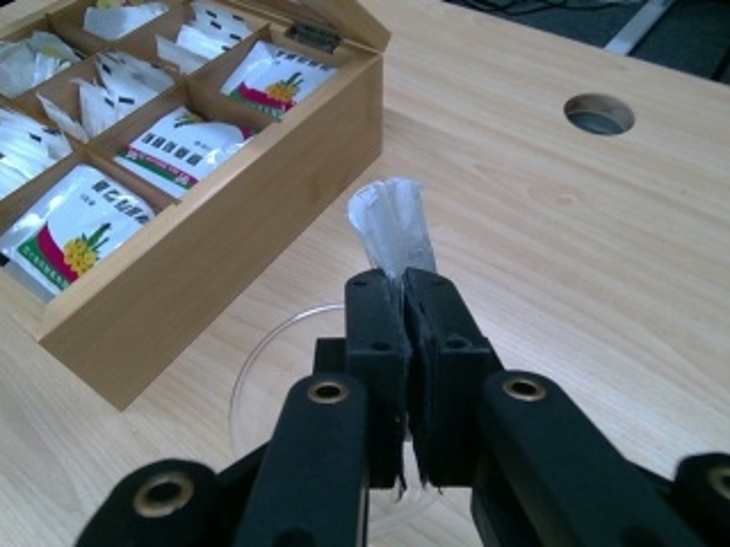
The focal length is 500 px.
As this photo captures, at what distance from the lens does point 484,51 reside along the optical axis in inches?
16.39

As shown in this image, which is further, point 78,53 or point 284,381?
point 78,53

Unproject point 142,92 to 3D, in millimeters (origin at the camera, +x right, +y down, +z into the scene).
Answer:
(-123, -100, 269)

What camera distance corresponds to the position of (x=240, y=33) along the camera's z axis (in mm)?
319

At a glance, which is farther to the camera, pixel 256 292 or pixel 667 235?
pixel 667 235

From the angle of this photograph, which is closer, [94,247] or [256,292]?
[94,247]

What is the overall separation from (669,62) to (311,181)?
5.538 feet

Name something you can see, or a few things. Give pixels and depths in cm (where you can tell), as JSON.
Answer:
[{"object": "glass", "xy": [252, 377]}, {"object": "box", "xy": [213, 249], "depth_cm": 24.0}, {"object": "sachet", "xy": [388, 215], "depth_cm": 10.9}]

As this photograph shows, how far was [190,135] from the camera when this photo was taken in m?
0.255

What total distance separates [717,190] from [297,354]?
0.286 meters

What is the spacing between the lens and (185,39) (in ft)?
1.060

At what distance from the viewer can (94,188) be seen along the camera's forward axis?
9.24 inches

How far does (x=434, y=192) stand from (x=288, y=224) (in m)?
0.100

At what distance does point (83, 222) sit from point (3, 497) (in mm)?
129

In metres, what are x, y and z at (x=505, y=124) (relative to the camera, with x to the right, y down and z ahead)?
(0.102, -0.109, 0.362)

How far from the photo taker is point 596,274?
28.6 cm

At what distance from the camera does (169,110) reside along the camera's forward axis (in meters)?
0.275

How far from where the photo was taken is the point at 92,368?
8.20 inches
